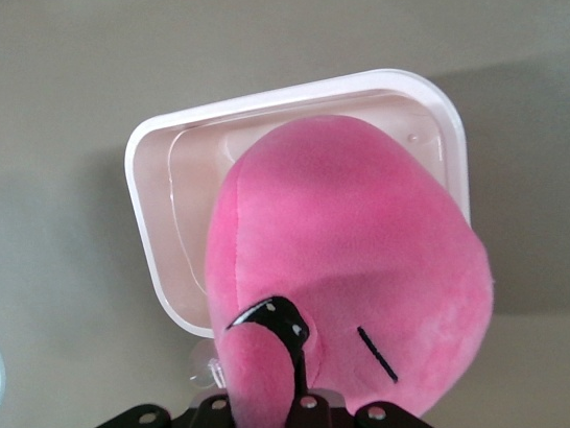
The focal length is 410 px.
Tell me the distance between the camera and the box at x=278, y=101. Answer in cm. 31.5 centimetres
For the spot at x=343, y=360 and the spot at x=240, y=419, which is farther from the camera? the spot at x=343, y=360
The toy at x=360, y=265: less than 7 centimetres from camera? nope
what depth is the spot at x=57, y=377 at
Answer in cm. 92.8 centimetres
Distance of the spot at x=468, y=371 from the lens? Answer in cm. 44.9 centimetres
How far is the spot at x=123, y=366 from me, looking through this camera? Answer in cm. 78.5 centimetres
